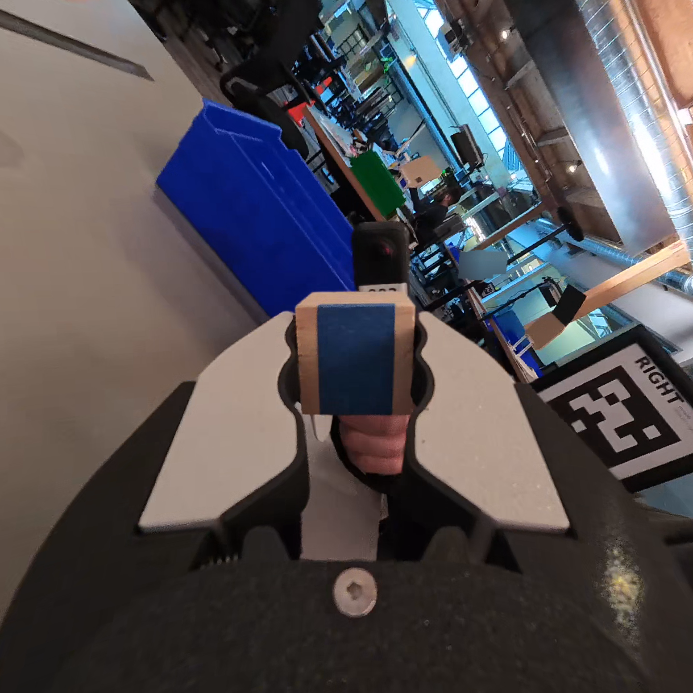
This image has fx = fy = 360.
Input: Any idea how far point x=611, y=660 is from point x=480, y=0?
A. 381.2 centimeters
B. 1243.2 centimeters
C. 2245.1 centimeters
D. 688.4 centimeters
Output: D
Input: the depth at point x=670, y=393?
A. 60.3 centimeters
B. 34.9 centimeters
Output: A
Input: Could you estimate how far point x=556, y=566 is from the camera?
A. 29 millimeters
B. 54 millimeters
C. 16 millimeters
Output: B
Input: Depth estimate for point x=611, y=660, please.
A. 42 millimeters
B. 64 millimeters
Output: A
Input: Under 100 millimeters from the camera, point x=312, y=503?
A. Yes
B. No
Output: B
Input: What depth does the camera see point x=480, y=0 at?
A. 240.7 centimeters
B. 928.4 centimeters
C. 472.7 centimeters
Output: C
